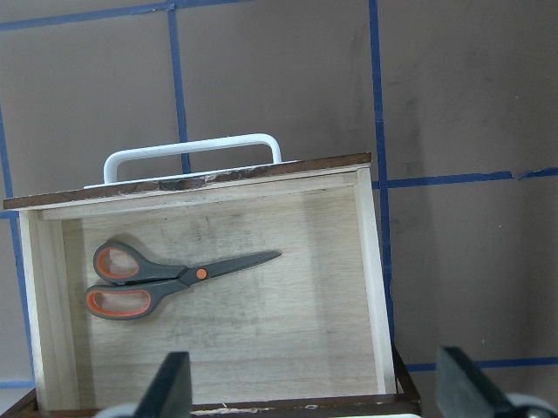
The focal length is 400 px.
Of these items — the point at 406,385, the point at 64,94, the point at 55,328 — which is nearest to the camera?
the point at 406,385

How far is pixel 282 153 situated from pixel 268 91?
0.078 meters

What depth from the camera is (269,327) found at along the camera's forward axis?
15.62 inches

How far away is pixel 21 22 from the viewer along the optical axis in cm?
50.4

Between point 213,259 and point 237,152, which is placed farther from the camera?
point 237,152

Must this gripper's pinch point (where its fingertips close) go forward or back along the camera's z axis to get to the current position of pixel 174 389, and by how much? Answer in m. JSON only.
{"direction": "back", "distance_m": 0.037}

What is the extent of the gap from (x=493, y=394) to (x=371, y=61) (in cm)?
43.9

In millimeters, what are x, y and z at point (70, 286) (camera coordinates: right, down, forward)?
(-218, 81, 409)

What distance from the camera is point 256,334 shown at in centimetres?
39.8

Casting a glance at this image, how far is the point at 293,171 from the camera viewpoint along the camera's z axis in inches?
13.27

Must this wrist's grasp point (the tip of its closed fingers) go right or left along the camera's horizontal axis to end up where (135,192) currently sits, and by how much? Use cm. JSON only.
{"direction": "left", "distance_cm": 13.8}

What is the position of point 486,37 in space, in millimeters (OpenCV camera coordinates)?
(239, -199, 474)

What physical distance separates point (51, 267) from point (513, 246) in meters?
0.519

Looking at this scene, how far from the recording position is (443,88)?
0.482 metres

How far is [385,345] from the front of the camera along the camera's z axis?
34.8 cm

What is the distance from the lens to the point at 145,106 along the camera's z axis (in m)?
0.506

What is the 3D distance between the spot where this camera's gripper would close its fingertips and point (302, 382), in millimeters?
261

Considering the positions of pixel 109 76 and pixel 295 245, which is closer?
pixel 295 245

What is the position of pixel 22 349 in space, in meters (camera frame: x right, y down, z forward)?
(-0.360, 0.197, 0.550)

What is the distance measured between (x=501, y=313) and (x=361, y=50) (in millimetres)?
370

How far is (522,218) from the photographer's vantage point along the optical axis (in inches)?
19.39

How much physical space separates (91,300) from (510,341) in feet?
1.632

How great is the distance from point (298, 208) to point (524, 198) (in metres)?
0.294

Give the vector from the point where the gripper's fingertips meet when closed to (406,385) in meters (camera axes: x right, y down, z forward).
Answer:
(0.090, 0.088, 0.172)

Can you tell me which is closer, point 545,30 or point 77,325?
point 77,325

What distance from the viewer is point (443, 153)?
0.490m

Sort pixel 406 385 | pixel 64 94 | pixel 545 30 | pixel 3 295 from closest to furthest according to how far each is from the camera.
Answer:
pixel 406 385, pixel 545 30, pixel 64 94, pixel 3 295
